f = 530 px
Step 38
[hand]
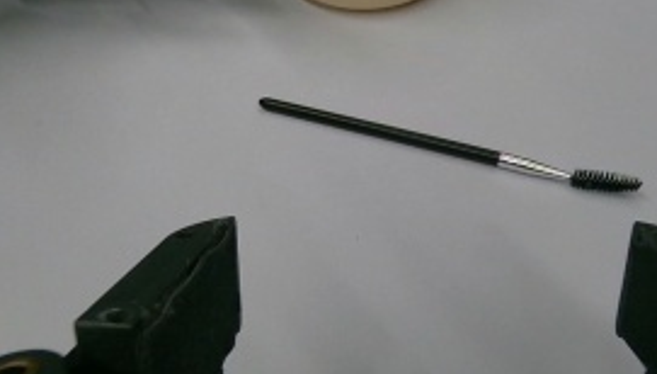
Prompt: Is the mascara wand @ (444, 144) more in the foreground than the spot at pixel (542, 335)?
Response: No.

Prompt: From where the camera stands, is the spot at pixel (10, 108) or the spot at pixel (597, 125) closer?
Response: The spot at pixel (597, 125).

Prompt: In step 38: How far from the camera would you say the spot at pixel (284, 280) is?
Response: ~0.192 m.

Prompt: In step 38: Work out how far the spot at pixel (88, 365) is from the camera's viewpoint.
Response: ~0.067 m.

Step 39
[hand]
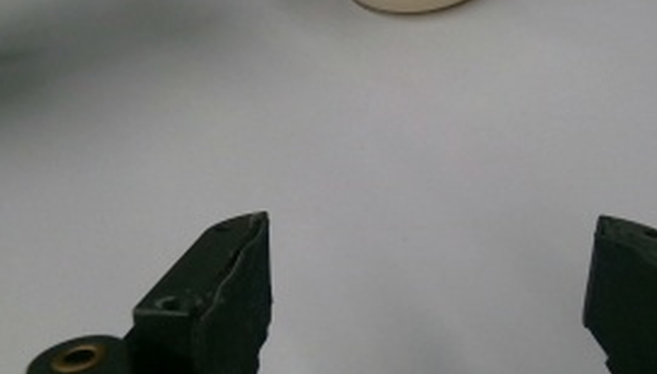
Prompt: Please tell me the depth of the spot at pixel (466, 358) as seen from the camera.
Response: ~0.172 m.

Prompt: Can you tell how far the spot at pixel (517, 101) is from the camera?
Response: ~0.244 m.

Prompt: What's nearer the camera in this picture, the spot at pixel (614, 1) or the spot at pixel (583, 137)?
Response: The spot at pixel (583, 137).

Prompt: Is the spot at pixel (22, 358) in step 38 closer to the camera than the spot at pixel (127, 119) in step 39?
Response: Yes.

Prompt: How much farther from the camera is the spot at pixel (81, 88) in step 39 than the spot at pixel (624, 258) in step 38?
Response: 0.154 m.

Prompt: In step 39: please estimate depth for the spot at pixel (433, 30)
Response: ~0.294 m.

